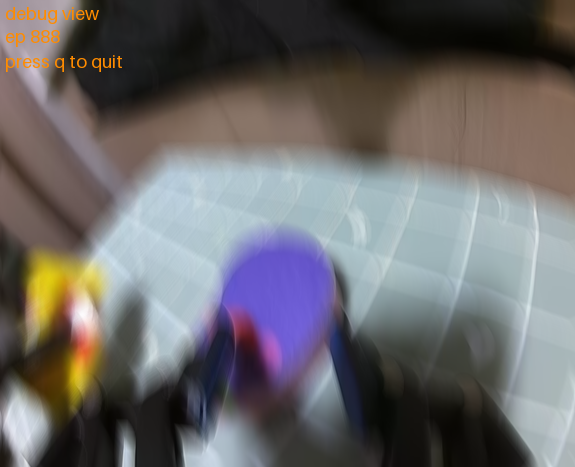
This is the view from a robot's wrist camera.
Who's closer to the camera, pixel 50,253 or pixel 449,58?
Pixel 449,58
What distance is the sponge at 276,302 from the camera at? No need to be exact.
About 136 millimetres
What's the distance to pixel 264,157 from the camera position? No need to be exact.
About 286 millimetres
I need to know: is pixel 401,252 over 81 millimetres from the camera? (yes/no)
Yes
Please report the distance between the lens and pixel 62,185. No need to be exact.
About 513 millimetres
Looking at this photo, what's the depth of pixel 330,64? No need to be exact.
About 178 millimetres
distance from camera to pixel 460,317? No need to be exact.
About 123 millimetres
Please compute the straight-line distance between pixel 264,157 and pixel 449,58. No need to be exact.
About 205 millimetres
